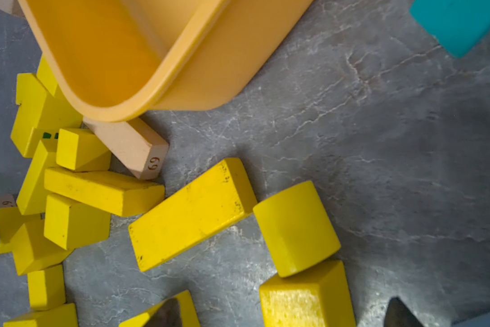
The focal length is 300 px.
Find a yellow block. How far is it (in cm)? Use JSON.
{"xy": [216, 201], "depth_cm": 16.0}
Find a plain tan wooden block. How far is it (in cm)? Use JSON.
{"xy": [131, 139], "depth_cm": 19.4}
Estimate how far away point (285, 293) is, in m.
0.124
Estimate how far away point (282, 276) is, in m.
0.127
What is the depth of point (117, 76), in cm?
15.7
